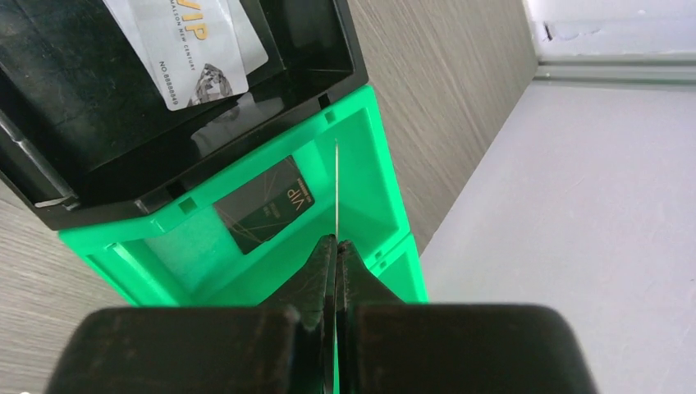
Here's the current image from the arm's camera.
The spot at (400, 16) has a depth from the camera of 308 millimetres.
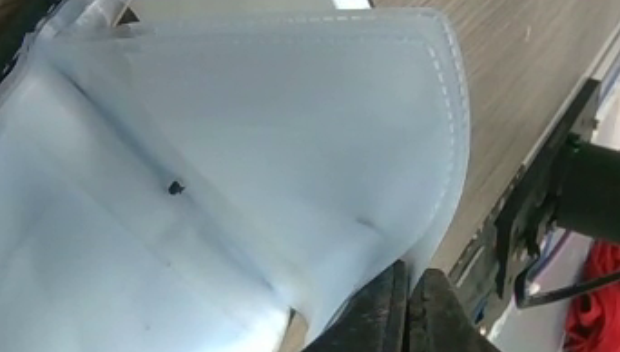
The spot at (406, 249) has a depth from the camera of 149 millimetres.
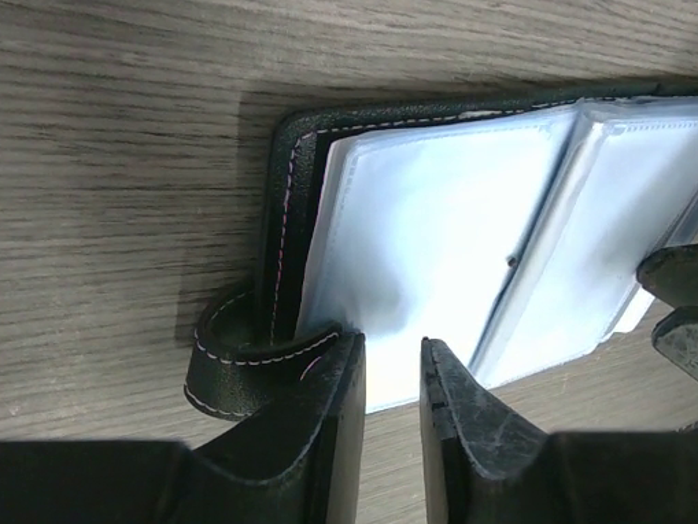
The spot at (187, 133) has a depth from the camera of 100 millimetres.
